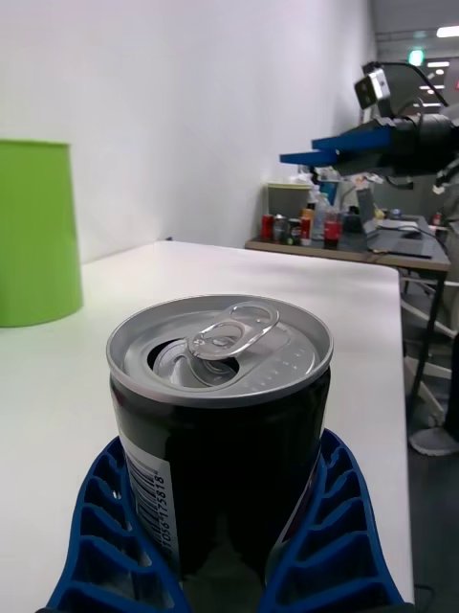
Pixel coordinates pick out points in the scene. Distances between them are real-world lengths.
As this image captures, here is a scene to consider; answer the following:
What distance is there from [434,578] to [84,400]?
123.8 cm

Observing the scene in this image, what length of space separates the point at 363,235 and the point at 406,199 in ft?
12.152

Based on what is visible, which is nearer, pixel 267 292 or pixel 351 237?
pixel 267 292

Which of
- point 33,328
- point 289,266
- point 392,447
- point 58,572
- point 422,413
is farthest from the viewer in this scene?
point 422,413

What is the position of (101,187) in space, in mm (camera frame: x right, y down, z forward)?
(-265, -254, 786)

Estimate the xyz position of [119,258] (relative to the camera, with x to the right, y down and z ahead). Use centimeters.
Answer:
(-24.0, -11.1, 82.9)

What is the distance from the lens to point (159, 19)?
0.847 meters

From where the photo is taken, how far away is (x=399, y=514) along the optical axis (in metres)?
0.232

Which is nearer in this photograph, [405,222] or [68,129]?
[68,129]

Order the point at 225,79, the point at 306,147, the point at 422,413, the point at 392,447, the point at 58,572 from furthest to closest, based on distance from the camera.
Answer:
the point at 306,147 > the point at 422,413 > the point at 225,79 > the point at 392,447 > the point at 58,572

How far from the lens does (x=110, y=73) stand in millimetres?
745

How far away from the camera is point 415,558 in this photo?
1.124 metres

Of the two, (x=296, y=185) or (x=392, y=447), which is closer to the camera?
(x=392, y=447)

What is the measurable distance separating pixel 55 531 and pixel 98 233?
0.682 metres

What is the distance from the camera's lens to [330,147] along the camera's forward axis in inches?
22.07

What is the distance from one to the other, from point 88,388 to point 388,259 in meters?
1.349

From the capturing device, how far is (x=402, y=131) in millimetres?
517

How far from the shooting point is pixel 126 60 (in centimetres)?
77.8

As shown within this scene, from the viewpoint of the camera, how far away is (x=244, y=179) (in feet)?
4.936

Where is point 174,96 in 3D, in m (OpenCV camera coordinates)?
(-0.138, -0.547, 0.963)

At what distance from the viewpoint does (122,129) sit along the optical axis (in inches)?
31.90

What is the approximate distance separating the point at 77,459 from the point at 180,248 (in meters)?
0.715

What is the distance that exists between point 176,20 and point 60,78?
1.430 feet
